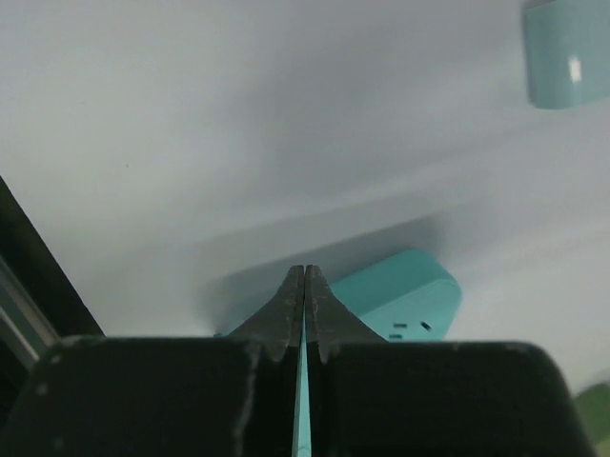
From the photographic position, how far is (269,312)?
0.096m

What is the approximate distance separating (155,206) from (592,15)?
0.647 feet

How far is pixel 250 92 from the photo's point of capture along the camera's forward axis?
0.543ft

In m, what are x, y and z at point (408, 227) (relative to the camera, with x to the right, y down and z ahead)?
(0.053, 0.001, 0.192)

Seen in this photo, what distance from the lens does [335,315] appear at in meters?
0.093

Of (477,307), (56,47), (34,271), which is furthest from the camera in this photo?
(477,307)

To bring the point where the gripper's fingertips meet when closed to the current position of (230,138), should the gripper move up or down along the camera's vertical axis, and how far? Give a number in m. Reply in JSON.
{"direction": "up", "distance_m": 0.057}

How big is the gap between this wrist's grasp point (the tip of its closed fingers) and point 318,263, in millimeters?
48

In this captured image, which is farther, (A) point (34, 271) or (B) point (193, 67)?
(A) point (34, 271)

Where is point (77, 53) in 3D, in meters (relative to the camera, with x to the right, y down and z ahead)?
(-0.095, -0.072, 0.157)

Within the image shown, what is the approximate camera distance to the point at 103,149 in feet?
0.559

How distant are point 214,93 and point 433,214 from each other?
0.394 ft

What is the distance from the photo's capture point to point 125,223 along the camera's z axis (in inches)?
7.21

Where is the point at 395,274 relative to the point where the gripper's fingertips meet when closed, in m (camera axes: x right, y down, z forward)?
(0.045, 0.006, 0.029)

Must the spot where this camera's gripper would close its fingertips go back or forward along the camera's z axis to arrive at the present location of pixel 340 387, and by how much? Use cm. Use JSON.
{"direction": "back", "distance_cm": 11.6}

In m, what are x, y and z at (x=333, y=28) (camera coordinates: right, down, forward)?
(0.012, -0.083, 0.158)

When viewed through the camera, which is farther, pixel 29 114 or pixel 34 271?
pixel 34 271

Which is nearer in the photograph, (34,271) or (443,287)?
(443,287)

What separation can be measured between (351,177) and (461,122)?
5.8 centimetres

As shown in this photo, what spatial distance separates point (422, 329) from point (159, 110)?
157 millimetres

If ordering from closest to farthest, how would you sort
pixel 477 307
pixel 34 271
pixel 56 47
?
1. pixel 56 47
2. pixel 34 271
3. pixel 477 307

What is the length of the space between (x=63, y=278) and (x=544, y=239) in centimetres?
25.6

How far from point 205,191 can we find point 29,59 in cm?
8.9

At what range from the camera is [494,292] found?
0.209 m

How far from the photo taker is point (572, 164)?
0.608ft

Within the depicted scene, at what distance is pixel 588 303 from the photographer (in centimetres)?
21.5

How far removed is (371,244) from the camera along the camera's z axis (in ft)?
0.636
